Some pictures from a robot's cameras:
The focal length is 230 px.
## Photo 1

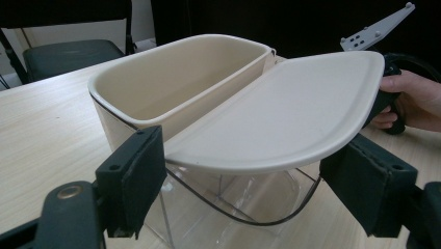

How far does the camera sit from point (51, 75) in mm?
869
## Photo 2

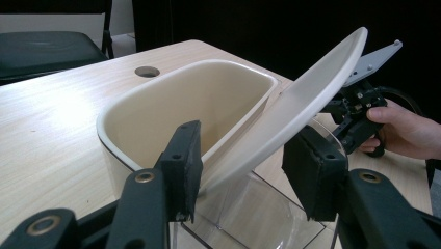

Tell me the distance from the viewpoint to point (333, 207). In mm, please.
77
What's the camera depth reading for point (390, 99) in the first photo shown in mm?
284
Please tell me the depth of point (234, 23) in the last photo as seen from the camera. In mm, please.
1017
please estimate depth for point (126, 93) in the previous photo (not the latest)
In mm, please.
176
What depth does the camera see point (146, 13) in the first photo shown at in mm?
1722
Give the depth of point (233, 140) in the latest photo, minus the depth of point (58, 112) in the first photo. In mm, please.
-187
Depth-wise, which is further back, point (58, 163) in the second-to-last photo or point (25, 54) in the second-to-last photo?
point (25, 54) in the second-to-last photo
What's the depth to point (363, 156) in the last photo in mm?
369
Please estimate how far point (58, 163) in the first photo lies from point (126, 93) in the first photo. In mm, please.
158
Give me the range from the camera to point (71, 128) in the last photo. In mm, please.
306
